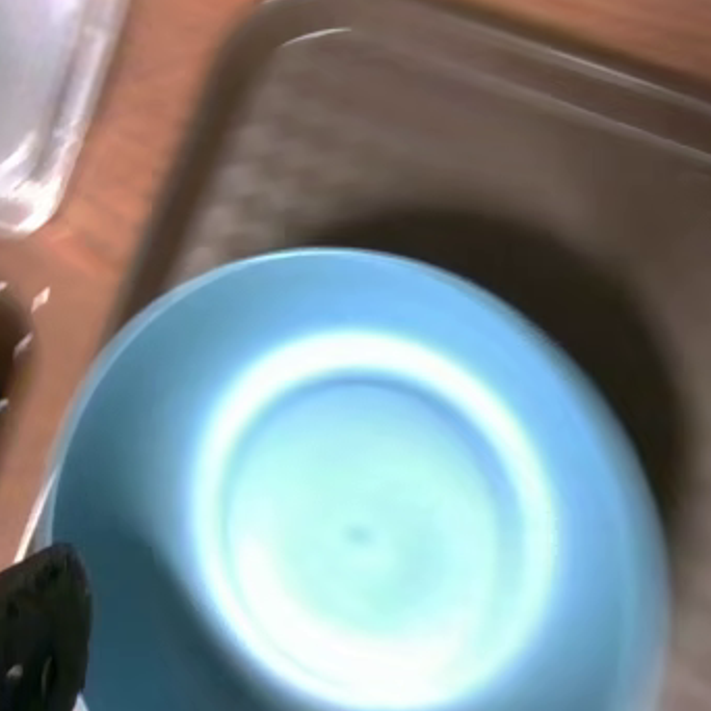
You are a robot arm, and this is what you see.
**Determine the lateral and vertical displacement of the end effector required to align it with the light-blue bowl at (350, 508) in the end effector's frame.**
2.4 cm to the left; 8.9 cm down

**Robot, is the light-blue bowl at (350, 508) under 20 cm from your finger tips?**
Yes

